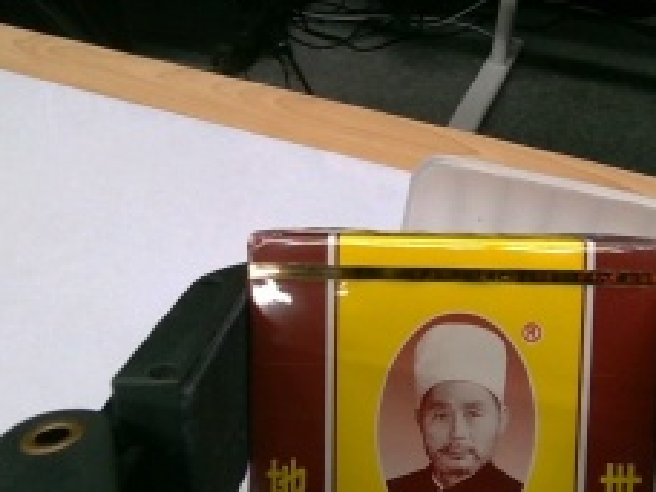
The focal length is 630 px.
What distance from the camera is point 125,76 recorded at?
443 millimetres

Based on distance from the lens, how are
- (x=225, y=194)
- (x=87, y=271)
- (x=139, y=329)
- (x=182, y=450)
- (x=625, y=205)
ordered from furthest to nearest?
(x=225, y=194) → (x=87, y=271) → (x=139, y=329) → (x=625, y=205) → (x=182, y=450)

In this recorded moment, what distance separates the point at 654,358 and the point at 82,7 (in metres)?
1.636

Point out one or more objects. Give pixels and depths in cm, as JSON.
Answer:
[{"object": "box", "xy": [456, 418], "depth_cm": 7.6}]

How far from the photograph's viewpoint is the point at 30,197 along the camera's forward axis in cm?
33.3

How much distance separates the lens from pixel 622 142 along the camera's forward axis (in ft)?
4.679

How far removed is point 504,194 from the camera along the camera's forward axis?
19.7cm

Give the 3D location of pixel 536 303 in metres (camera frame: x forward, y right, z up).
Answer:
(0.075, 0.026, -0.007)

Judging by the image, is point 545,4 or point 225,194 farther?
point 545,4

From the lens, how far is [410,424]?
3.02 inches

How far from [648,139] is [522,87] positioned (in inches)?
13.52

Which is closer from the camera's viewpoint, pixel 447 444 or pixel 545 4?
pixel 447 444

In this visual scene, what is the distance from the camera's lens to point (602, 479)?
7.5 cm

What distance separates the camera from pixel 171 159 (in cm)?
35.1

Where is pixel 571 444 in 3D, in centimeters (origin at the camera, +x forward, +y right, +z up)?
(7.5, 3.1, -2.5)

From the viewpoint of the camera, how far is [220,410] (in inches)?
2.75

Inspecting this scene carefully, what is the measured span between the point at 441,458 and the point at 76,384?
213 mm

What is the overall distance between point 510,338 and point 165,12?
169.1 cm
